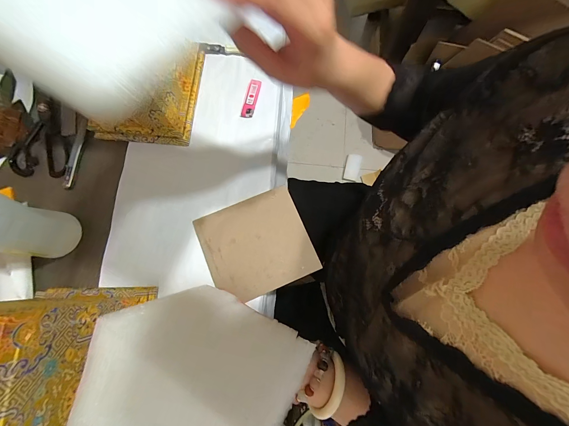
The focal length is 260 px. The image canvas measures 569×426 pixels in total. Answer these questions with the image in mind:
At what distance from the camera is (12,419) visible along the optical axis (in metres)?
0.206

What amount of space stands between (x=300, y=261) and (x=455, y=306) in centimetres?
25.2

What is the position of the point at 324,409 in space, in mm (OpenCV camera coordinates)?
(49, 244, 326)

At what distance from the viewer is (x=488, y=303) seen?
7.22 inches

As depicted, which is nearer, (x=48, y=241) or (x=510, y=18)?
(x=48, y=241)

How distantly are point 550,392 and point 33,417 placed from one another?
377mm

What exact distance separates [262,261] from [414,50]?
105.4cm

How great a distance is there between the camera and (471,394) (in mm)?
190

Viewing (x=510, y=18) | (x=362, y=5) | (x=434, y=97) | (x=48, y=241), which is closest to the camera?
(x=434, y=97)

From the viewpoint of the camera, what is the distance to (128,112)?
418 millimetres

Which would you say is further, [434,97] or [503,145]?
[434,97]

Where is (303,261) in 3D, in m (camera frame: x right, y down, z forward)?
(0.031, 0.079, 0.430)

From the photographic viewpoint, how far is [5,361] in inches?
7.93

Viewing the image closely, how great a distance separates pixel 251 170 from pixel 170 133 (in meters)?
0.151

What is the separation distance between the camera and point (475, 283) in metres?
0.192

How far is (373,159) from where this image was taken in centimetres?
122.1

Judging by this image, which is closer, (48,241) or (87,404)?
(87,404)

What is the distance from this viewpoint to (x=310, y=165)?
1.233 meters

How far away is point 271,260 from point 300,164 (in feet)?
2.811

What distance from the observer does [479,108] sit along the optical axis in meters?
0.239

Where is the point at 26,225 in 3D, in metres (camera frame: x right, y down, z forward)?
(-0.351, 0.017, 0.358)

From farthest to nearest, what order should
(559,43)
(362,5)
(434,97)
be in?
(362,5) > (434,97) > (559,43)

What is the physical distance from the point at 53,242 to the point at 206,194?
0.229m
